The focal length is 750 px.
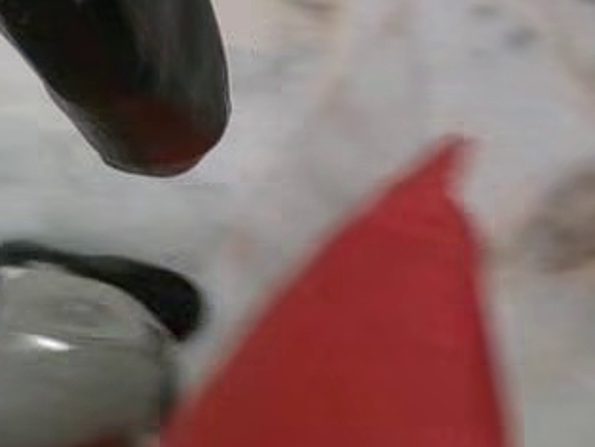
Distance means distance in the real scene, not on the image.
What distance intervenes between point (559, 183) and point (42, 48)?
2.391ft

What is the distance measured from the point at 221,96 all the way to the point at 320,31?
64.7 cm

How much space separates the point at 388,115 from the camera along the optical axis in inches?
28.38

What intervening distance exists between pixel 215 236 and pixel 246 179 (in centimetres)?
5.9

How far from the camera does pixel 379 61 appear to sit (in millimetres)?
724

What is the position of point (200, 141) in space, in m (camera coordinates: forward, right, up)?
(0.095, -0.012, 0.010)

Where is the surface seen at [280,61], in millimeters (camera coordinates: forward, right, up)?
(718, -16, 154)

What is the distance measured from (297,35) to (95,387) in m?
0.492

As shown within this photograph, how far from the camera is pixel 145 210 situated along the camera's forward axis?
0.698 m

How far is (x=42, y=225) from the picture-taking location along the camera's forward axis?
2.271 ft

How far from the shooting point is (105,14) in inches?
2.52

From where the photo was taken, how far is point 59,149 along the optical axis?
69.6 cm

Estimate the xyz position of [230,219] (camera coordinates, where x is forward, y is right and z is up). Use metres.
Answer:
(0.703, -0.058, 0.004)

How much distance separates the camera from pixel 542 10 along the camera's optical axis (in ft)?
2.432

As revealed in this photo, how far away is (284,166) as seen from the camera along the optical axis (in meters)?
0.710

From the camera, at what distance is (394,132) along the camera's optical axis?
2.363 feet
